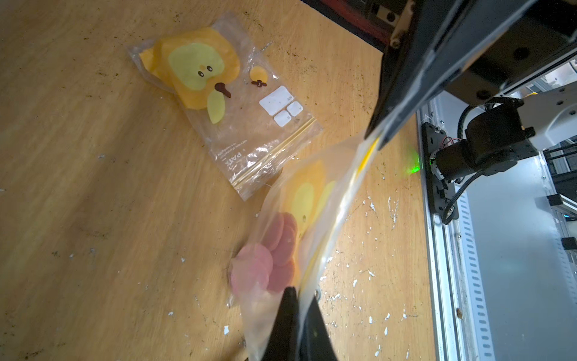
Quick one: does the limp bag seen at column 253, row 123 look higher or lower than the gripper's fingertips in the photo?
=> The limp bag seen at column 253, row 123 is higher in the photo.
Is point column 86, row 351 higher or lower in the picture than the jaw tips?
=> Point column 86, row 351 is lower in the picture.
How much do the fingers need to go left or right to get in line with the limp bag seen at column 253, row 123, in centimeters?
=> Lining my fingers up with the limp bag seen at column 253, row 123 takes a sideways move of 6.1 cm left.
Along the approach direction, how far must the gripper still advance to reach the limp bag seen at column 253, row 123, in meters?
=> The forward offset of the limp bag seen at column 253, row 123 from the gripper's fingertips along the approach axis is 0.236 m.
